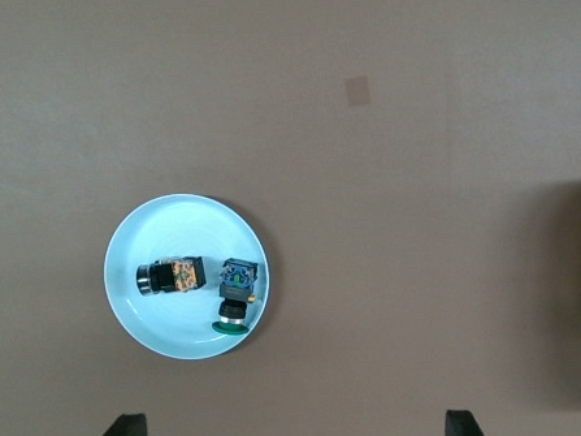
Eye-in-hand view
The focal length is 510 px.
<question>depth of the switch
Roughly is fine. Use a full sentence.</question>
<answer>Judging by eye, the switch is 55 cm from the camera.</answer>
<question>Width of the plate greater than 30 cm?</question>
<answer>No.</answer>
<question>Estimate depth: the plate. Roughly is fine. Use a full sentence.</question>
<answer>The range from the camera to the plate is 58 cm.</answer>
